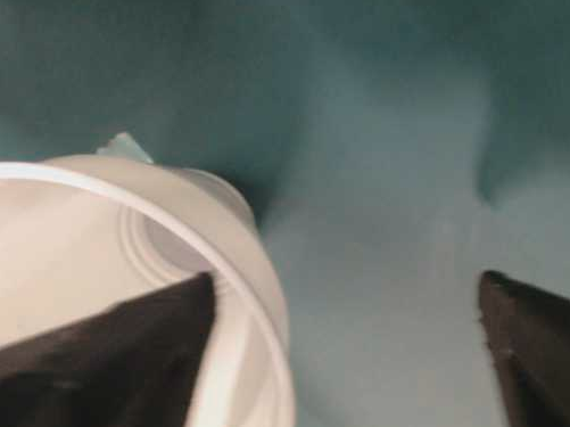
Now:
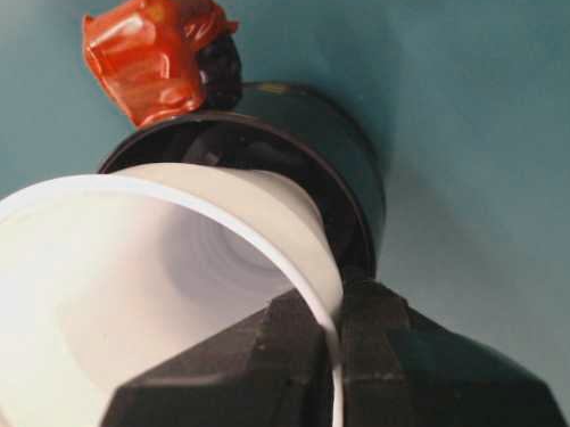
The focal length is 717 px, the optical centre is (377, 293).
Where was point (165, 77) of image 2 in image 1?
out of view
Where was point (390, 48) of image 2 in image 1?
out of view
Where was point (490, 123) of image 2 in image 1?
out of view
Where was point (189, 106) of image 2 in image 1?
out of view
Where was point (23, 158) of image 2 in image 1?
out of view
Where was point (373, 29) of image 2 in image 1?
out of view
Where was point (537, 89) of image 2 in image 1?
out of view
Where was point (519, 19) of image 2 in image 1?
out of view
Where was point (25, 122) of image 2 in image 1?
out of view
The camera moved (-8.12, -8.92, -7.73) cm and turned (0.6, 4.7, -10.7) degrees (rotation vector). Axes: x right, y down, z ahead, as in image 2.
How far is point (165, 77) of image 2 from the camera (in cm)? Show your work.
In image 1: out of view, so can't triangulate
Depth ~ 15.2 cm
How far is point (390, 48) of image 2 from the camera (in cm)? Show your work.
In image 1: out of view, so can't triangulate
Depth ~ 21.3 cm
